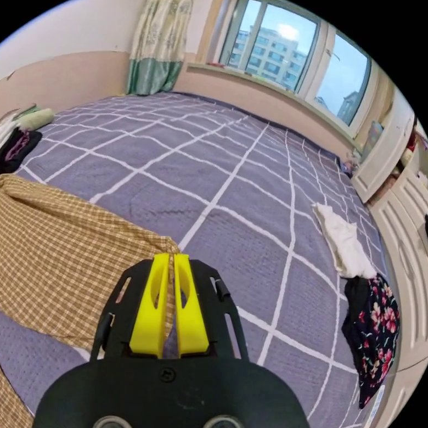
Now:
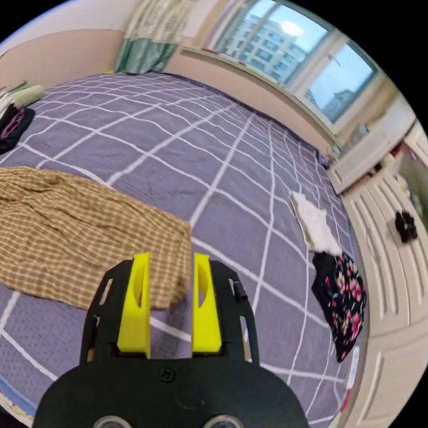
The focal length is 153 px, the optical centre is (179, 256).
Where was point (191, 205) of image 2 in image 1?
[181, 227]
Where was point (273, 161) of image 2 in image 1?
[292, 170]
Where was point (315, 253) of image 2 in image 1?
[347, 280]
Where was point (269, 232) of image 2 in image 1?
[289, 259]
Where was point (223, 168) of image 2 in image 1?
[229, 180]
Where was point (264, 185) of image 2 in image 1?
[282, 198]
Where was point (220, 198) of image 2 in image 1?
[221, 216]
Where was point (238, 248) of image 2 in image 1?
[242, 283]
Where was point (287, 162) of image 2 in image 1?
[308, 172]
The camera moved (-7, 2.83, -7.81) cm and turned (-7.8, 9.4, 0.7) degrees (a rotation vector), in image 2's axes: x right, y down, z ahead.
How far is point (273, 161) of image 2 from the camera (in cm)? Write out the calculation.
Match in image 1: (292, 170)
Lens distortion: too large to triangulate
Depth by eye ≈ 60.9 cm
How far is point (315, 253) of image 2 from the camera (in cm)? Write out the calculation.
Match in image 1: (347, 280)
Lens distortion: too large to triangulate
Depth by eye ≈ 43.4 cm
